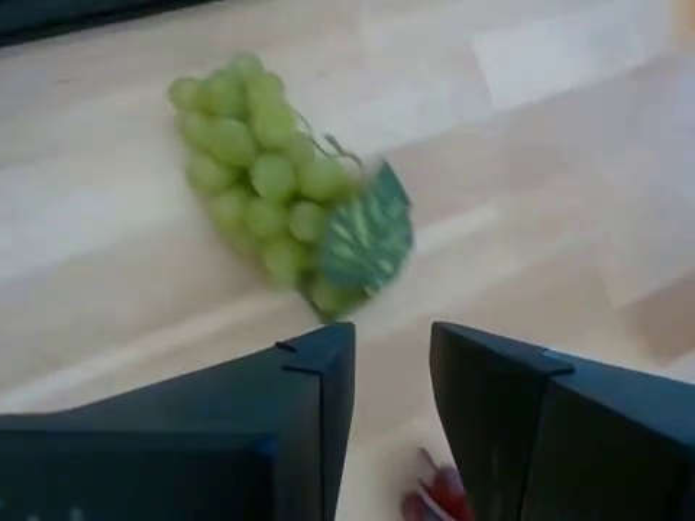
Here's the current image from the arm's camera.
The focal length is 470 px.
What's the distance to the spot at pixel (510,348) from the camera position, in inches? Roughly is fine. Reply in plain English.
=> Relative to the camera, the spot at pixel (510,348) sits at a depth of 3 inches.
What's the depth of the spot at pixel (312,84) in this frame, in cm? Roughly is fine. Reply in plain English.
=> From the lens, the spot at pixel (312,84) is about 25 centimeters away.
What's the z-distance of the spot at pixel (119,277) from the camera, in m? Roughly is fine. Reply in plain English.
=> Measured from the camera, the spot at pixel (119,277) is 0.22 meters away.
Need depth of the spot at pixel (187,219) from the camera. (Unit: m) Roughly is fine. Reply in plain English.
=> The spot at pixel (187,219) appears at a camera distance of 0.23 meters.
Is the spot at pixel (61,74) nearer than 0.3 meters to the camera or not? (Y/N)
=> Y
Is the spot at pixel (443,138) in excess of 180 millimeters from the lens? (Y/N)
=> Y
